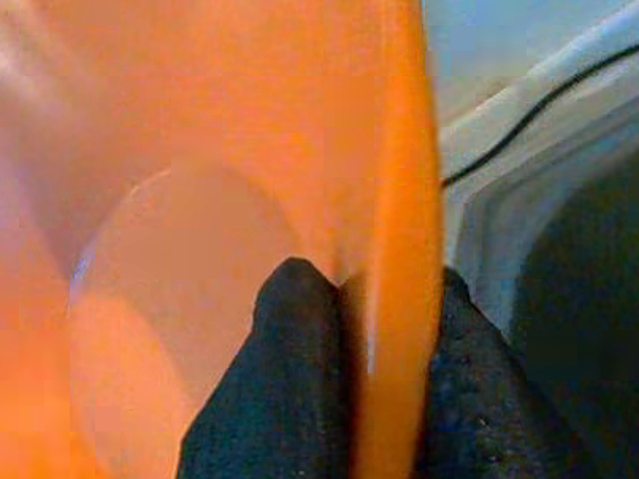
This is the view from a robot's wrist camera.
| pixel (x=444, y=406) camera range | 6.5 cm |
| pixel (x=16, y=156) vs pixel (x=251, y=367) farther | pixel (x=16, y=156) |
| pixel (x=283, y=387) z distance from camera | 6.5 cm |
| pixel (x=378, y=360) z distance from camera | 7.0 cm |
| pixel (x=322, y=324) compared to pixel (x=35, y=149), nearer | pixel (x=322, y=324) |
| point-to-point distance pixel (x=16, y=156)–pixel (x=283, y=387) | 15.8 cm |
